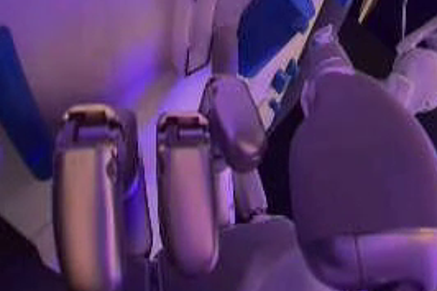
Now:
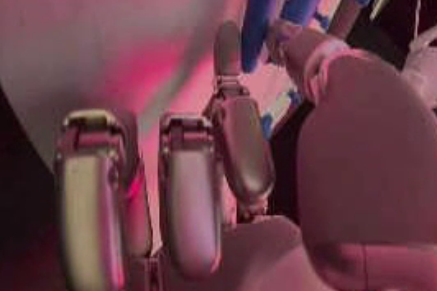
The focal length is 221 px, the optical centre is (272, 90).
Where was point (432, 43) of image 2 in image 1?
[420, 44]
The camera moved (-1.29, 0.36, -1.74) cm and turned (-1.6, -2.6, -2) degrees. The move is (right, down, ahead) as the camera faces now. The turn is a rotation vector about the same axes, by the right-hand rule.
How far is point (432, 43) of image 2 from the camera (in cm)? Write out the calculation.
In image 1: (420, 44)
Lens distortion: too large to triangulate
Depth by eye: about 35.0 cm
